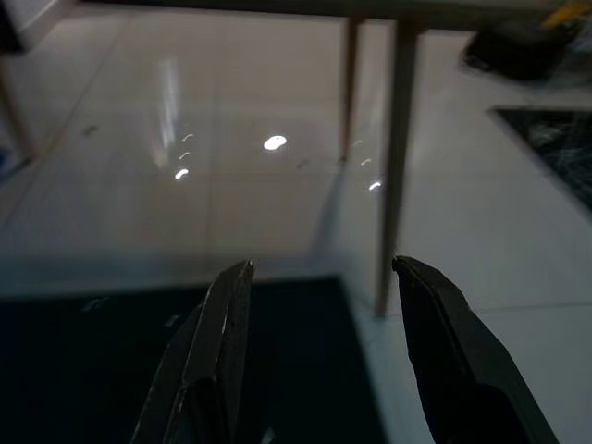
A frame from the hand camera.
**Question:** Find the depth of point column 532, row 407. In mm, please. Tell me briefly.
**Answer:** Looks like 64 mm.

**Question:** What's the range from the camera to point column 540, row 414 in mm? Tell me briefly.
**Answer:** Depth: 63 mm.

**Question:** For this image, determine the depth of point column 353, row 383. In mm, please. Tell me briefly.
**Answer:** Roughly 816 mm.

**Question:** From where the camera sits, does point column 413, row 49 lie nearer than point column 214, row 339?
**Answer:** No.

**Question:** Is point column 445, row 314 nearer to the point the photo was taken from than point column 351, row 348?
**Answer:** Yes.

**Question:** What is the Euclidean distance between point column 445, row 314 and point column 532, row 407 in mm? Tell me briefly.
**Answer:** Estimated: 22 mm.

